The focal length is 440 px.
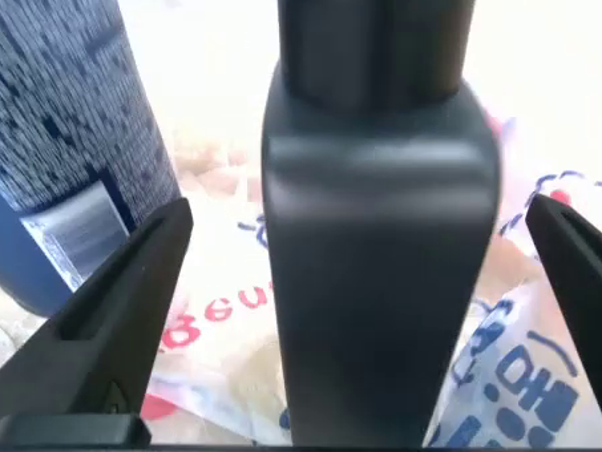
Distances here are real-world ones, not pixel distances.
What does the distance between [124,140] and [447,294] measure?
9.4 cm

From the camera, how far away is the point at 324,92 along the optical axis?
0.063m

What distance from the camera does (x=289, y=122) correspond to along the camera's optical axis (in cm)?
6.3

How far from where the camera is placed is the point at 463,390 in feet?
0.416

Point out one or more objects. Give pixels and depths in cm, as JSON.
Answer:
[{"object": "blue tube", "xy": [33, 136], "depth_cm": 9.5}]

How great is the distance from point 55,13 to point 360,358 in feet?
0.321

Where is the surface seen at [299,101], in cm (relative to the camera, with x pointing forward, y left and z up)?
(6.7, 0.0, 1.9)

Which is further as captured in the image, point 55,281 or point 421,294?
point 55,281

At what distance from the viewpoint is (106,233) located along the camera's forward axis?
115mm

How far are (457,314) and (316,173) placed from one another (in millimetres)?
33

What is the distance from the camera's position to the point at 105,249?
0.116m

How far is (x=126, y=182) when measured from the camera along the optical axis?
0.120 metres

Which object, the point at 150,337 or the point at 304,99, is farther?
the point at 150,337

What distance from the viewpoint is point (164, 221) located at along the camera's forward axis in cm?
10.9

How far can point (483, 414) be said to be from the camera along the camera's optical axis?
0.382 feet

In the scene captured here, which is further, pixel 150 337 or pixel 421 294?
pixel 150 337

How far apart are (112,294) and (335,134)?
0.180 ft

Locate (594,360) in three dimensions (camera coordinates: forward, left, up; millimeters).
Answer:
(88, -62, -29)
